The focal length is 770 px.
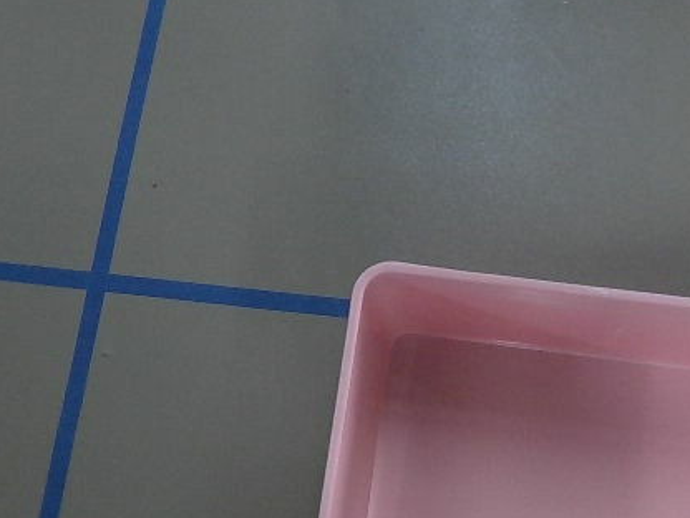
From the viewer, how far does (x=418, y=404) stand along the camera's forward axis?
15.21 inches

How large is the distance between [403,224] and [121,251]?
0.154 metres

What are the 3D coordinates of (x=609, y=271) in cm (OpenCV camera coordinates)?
(13.9, 0.6, 39.6)

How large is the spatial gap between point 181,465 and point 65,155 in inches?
7.33

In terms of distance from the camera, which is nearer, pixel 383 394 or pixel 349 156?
pixel 383 394

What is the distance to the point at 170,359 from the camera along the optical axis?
16.12 inches

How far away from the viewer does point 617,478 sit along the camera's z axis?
367 millimetres

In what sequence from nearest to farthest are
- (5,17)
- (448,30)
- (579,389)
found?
(579,389) → (448,30) → (5,17)

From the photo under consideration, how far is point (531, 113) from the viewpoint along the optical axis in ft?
1.388

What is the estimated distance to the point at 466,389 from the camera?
1.265 feet

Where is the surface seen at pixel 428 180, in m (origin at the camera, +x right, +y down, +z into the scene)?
(0.046, -0.043, 0.419)

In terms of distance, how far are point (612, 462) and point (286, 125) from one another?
0.250 meters

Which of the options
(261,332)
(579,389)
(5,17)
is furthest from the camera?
(5,17)

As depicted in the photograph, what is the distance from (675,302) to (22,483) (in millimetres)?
330

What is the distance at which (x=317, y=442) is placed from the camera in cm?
39.0

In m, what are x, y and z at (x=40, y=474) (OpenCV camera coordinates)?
(-0.157, 0.111, 0.401)

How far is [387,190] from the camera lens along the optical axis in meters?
0.420

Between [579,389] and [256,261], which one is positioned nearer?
[579,389]

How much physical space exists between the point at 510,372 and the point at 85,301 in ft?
0.753

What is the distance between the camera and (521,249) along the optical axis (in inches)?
15.90

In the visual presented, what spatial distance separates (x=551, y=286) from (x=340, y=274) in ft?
0.458

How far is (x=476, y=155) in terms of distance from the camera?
420mm

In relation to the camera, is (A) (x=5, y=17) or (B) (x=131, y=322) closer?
(B) (x=131, y=322)
